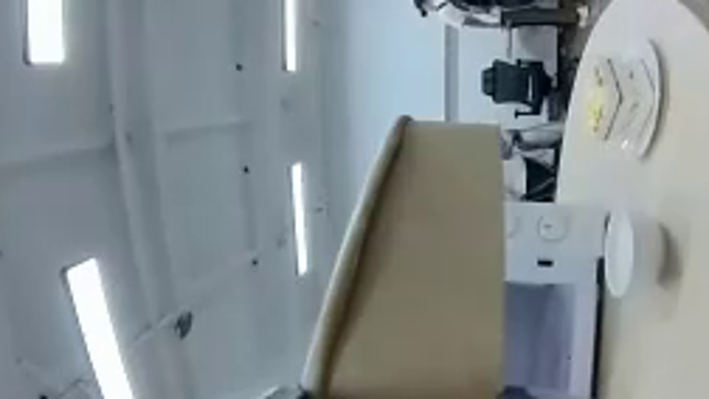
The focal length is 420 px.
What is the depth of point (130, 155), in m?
2.69
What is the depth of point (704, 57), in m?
0.33
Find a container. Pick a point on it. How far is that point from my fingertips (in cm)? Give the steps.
Where the fingertips would meet: at (381, 374), depth ≈ 10.7 cm
Container: at (414, 327), depth ≈ 10.1 cm
Forward = object depth - fingertip depth = 10.1 - 10.7 = -0.6 cm
Right of the fingertips ≈ 0.9 cm
Down from the fingertips ≈ -1.5 cm
Total distance = sqrt(forward^2 + right^2 + down^2) = sqrt((-0.6)^2 + 0.9^2 + (-1.5)^2) = 1.8 cm
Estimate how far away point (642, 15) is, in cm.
48.0
